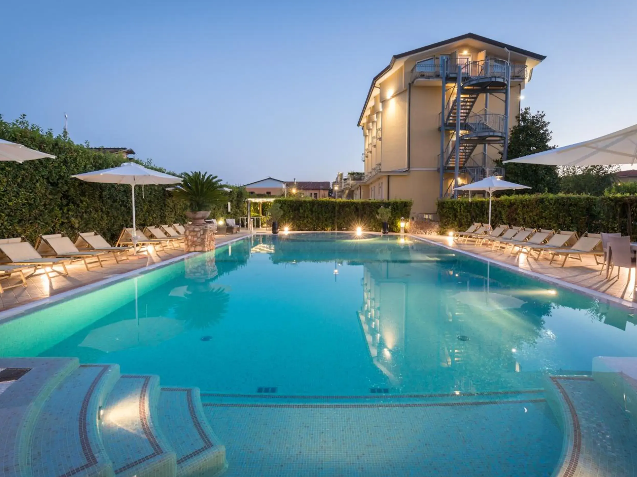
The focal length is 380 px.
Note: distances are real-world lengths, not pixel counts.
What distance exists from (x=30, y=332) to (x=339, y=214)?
63.3 feet

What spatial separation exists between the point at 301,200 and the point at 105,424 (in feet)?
69.5

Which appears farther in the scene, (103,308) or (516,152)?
(516,152)

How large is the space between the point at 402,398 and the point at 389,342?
142 cm

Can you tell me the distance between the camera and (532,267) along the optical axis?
355 inches

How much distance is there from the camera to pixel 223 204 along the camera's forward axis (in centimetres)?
2273

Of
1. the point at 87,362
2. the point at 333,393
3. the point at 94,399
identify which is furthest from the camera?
the point at 87,362

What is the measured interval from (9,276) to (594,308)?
420 inches

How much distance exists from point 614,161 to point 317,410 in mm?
7945

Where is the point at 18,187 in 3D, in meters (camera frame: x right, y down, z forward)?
(-6.34, -1.07, 8.37)

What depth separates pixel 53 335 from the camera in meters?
4.83

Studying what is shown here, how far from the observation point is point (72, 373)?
10.4 ft

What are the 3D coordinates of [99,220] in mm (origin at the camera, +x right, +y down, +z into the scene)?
(-6497, -540, 11651)

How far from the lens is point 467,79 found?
22458mm

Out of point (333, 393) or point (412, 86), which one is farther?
point (412, 86)

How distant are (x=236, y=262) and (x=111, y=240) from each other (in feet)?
14.6

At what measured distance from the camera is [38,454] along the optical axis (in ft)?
6.76

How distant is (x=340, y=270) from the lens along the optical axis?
32.3 feet

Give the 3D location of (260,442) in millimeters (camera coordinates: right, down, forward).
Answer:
(-390, 1382, 2606)

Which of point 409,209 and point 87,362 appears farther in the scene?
point 409,209

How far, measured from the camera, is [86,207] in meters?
10.9

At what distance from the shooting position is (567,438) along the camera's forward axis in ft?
7.90

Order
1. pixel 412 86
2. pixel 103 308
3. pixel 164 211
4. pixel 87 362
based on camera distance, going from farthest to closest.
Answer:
pixel 412 86, pixel 164 211, pixel 103 308, pixel 87 362
